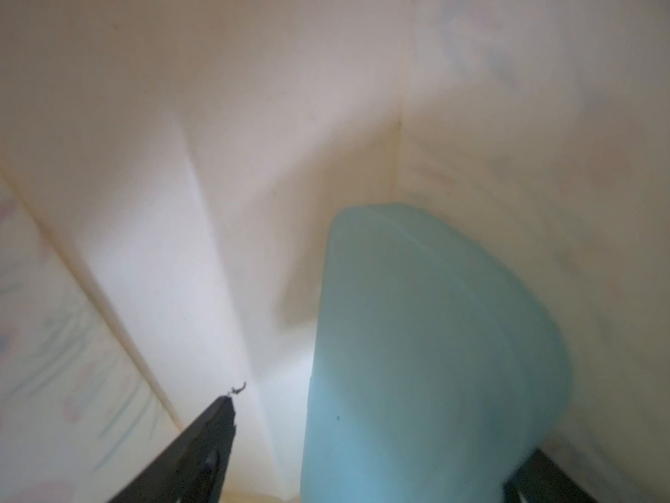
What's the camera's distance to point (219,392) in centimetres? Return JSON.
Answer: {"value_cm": 16.2}
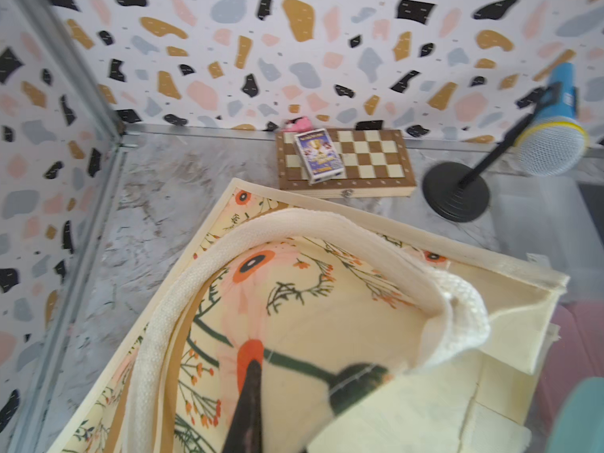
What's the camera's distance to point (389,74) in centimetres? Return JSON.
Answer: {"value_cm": 48.0}
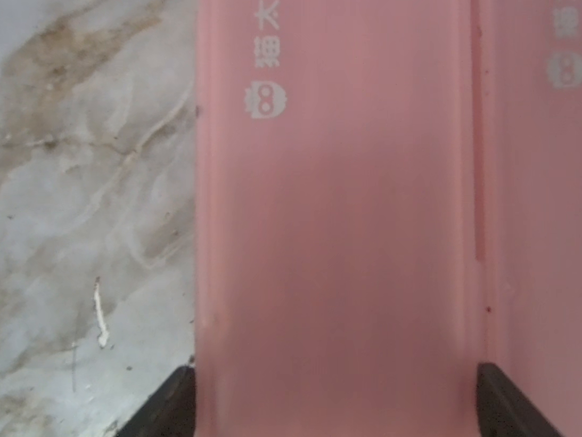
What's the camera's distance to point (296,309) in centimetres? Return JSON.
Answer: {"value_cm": 9.2}
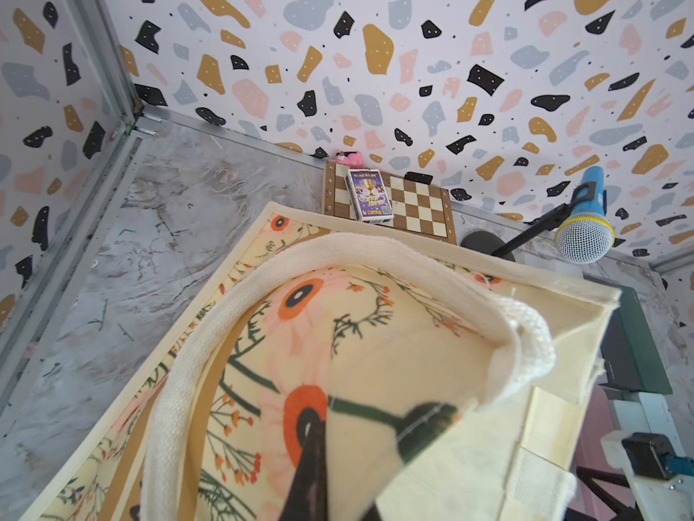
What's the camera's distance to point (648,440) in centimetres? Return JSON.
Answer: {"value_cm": 29.7}
